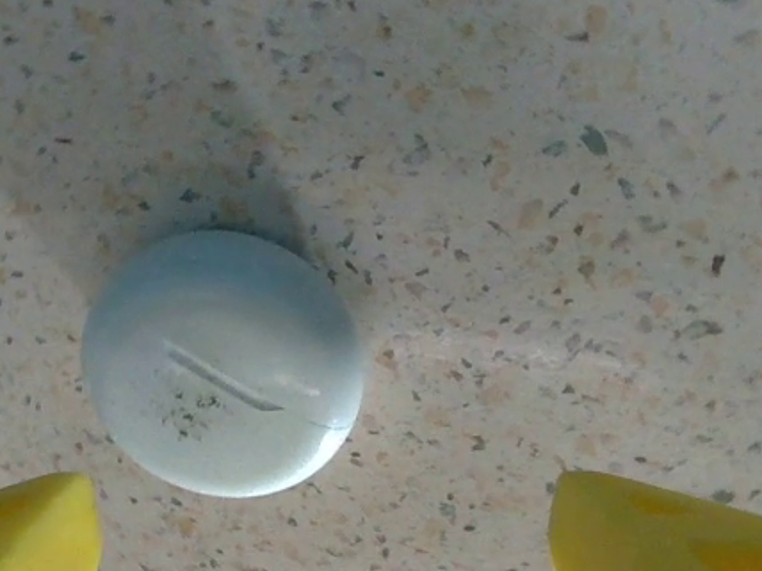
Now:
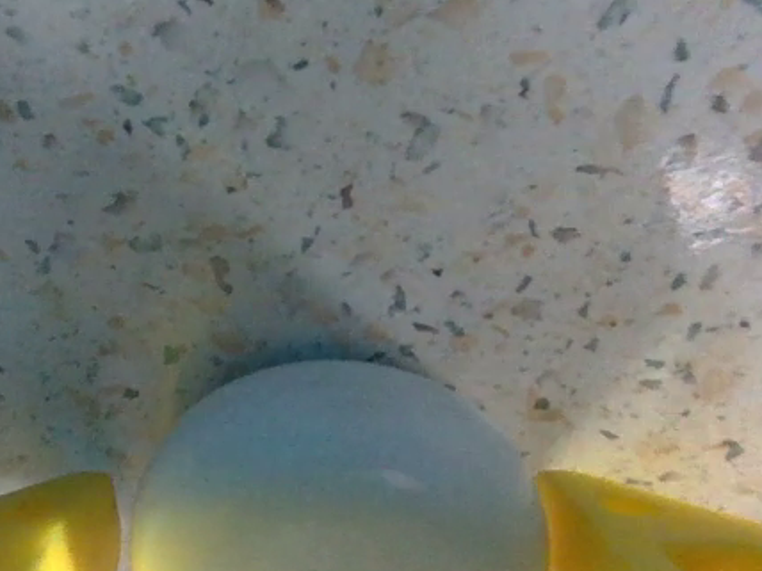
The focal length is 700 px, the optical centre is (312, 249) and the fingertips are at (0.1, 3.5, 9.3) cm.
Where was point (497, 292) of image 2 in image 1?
[405, 268]
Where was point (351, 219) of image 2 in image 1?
[350, 176]
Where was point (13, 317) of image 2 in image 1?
[104, 113]
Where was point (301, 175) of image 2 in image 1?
[339, 134]
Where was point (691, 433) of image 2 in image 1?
[462, 420]
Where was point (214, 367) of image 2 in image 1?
[209, 218]
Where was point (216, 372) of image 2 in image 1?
[208, 222]
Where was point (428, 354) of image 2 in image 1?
[342, 284]
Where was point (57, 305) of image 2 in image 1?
[138, 123]
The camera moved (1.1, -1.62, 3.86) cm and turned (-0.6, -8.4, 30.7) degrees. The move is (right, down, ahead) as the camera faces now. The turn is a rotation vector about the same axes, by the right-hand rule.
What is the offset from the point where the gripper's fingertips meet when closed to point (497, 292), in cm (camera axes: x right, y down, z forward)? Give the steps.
Match in image 1: (405, 268)
Lens distortion: small
Corrected for the turn = (405, 268) rotated by (0.6, 8.4, -30.7) degrees = (502, 182)
Shift in y = 182 - 292 = -110 px
Pixels from centre = 182 - 249 = -67 px
Depth = (focal length × move down - pixels from centre × move ahead) / shift = (700 × (-1.62) - (-67) × 3.86) / (-110) = (-1134 - (-258.62)) / (-110) = -875.38 / (-110) = 8.0 cm
Right of the camera = (x - centre x) × depth / focal length = (497 - 312) × 8.0 / 700 = 2.1 cm
Down from the camera = (y - centre y) × depth / focal length = (292 - 249) × 8.0 / 700 = 0.5 cm
Offset = (right, down, depth) - fingertips = (2.1, 0.5, 8.0) - (0.1, 3.5, 9.3) = (2.0, -3.0, -1.3) cm
Between the fingers? no
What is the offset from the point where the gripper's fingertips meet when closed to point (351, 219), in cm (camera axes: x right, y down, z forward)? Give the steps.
Match in image 1: (350, 176)
Lens distortion: small
Corrected for the turn = (350, 176) rotated by (0.6, 8.4, -30.7) degrees = (404, 131)
Shift in y = 131 - 219 = -88 px
Pixels from centre = 131 - 249 = -118 px
Depth = (focal length × move down - pixels from centre × move ahead) / shift = (700 × (-1.62) - (-118) × 3.86) / (-88) = (-1134 - (-455.48)) / (-88) = -678.52 / (-88) = 7.7 cm
Right of the camera = (x - centre x) × depth / focal length = (351 - 312) × 7.7 / 700 = 0.4 cm
Down from the camera = (y - centre y) × depth / focal length = (219 - 249) × 7.7 / 700 = -0.3 cm
Offset = (right, down, depth) - fingertips = (0.4, -0.3, 7.7) - (0.1, 3.5, 9.3) = (0.3, -3.8, -1.6) cm
Between the fingers? no
